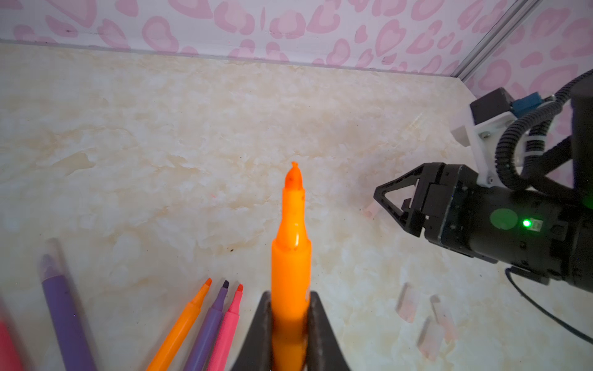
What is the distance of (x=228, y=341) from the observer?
0.197 meters

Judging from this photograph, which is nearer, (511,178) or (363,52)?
(511,178)

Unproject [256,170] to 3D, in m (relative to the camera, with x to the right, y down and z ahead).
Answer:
(-0.047, -0.020, 0.306)

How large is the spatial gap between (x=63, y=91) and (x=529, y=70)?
0.936 meters

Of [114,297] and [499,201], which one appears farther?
[114,297]

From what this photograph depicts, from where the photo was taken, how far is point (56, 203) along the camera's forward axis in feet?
0.759

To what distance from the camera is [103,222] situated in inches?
9.14

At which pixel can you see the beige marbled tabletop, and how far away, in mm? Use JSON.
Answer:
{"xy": [161, 128], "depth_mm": 306}

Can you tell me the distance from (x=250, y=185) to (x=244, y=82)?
0.210 meters

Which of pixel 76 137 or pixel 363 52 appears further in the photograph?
pixel 363 52

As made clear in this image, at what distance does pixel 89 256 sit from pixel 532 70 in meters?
0.896

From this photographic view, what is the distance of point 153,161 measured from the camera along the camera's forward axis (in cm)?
27.9

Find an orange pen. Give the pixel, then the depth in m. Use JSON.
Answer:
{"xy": [291, 257], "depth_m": 0.068}

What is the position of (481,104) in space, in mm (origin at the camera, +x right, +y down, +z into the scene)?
(187, -73, 201)

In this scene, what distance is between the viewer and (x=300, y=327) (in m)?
0.071

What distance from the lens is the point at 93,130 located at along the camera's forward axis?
0.926 ft

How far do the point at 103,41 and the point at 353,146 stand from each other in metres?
0.482

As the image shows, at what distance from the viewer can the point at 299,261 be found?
6.9cm

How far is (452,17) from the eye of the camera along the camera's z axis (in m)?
0.489
